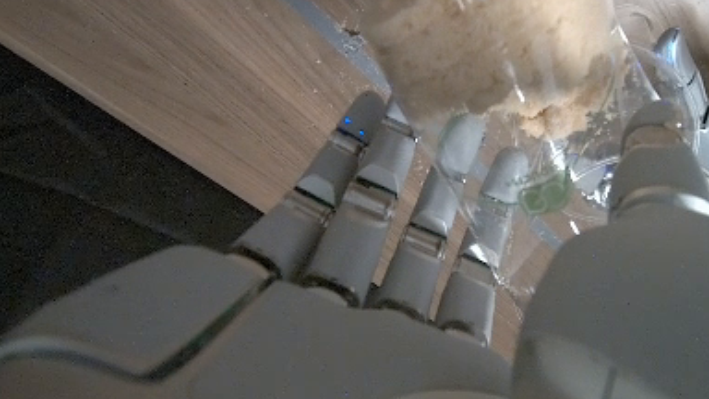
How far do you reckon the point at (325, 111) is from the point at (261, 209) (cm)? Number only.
18.8

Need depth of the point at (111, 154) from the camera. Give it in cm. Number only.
53.6

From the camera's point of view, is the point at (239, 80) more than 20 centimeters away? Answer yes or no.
yes

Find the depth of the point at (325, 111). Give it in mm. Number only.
470

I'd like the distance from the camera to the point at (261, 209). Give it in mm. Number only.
598

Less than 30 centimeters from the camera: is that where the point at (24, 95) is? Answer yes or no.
no

